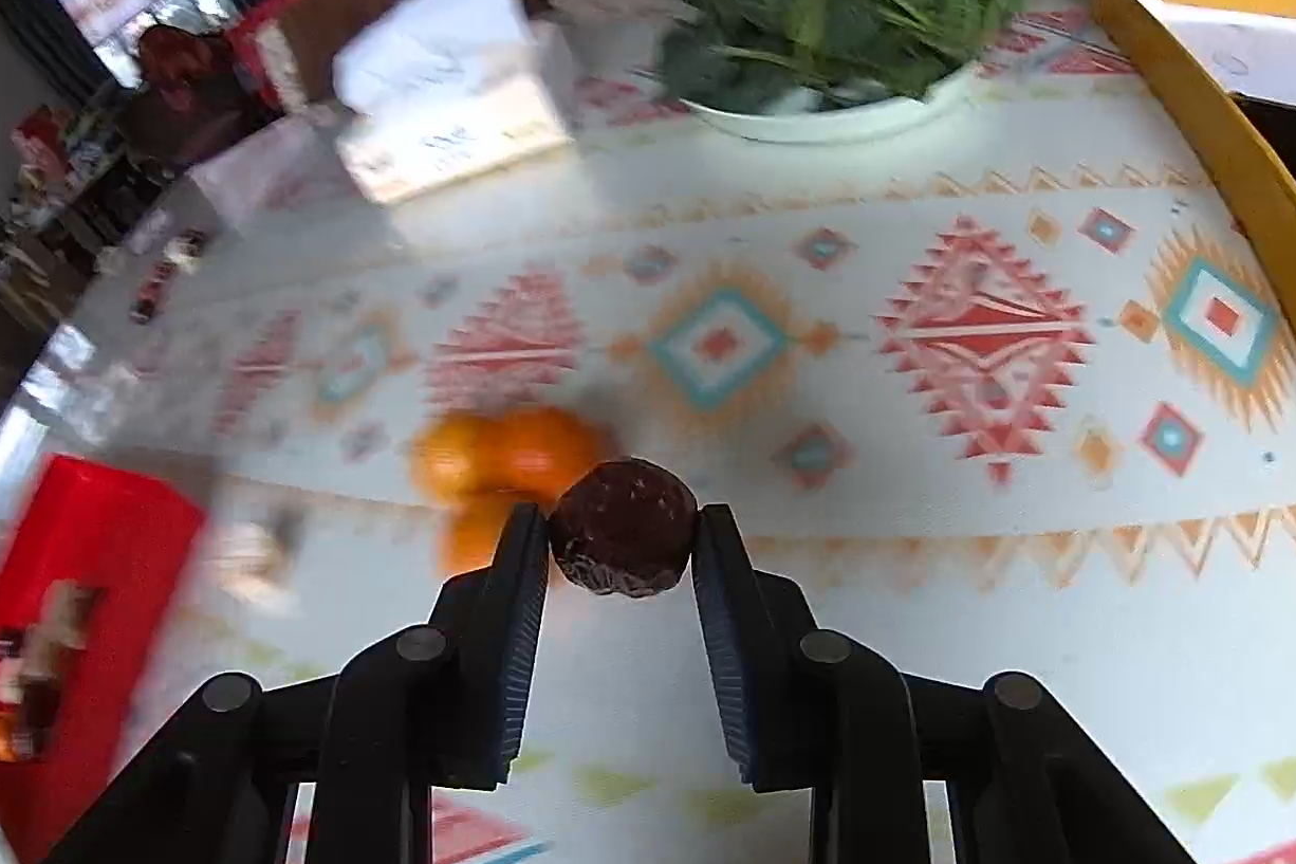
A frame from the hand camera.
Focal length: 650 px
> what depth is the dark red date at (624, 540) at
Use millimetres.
108 mm
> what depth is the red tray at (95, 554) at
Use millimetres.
289 mm
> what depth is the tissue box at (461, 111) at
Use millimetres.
339 mm
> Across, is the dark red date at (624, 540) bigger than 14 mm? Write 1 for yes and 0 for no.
1
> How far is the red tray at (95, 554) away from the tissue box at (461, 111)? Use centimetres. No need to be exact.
35 cm
